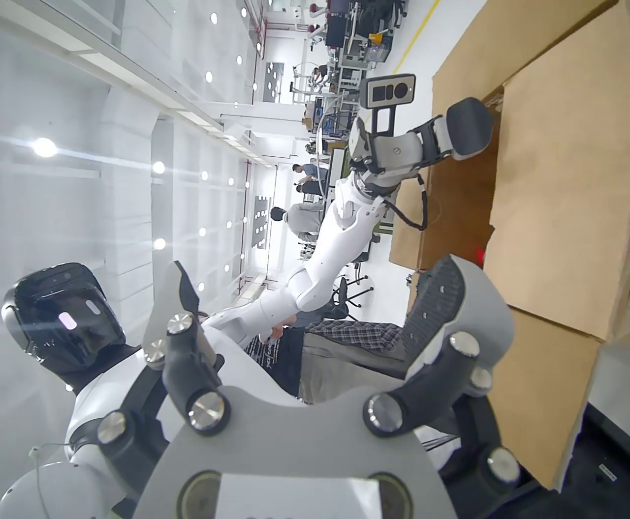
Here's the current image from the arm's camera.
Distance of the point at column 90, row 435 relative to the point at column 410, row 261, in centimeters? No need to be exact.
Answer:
It comes to 58cm.
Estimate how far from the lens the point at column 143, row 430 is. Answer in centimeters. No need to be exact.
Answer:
Looks like 7cm.
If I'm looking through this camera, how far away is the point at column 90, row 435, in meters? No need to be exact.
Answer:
Close to 0.31m.
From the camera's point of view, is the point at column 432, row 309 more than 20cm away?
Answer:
No.
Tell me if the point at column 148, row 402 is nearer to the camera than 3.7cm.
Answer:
No.
